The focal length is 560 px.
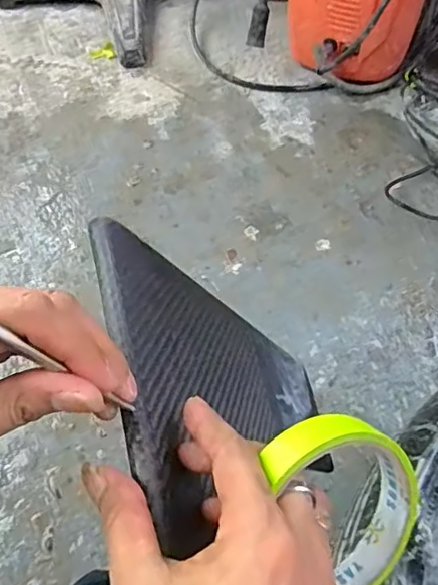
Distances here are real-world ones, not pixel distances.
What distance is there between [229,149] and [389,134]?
302mm

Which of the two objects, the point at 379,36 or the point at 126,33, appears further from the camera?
the point at 126,33

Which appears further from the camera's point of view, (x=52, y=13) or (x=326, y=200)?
(x=52, y=13)

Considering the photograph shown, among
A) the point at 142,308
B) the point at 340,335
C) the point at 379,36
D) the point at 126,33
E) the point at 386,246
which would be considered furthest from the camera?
the point at 126,33

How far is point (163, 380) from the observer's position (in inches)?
11.59

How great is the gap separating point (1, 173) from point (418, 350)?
0.737 meters

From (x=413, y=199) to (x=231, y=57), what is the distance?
493 millimetres

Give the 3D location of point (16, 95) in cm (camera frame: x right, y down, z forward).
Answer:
(-38.5, -37.5, 107.4)

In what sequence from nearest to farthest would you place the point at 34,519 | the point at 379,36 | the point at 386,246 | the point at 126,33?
1. the point at 34,519
2. the point at 386,246
3. the point at 379,36
4. the point at 126,33

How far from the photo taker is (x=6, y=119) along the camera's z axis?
1.038 meters

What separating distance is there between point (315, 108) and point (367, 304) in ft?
1.447

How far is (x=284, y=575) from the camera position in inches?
7.35

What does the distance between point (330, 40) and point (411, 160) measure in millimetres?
272

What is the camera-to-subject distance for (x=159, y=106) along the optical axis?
3.472 feet

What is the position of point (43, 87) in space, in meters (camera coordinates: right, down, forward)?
(-0.339, -0.397, 1.088)

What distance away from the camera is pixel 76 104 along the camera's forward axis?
1065 mm

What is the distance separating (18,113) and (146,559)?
1004 millimetres

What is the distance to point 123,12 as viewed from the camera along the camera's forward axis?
1166 mm

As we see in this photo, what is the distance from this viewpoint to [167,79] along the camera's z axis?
43.29 inches

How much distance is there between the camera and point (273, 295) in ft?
2.744

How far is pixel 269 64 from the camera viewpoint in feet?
3.716

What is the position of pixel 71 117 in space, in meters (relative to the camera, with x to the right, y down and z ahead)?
(-0.271, -0.323, 1.037)

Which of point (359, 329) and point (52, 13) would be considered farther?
point (52, 13)
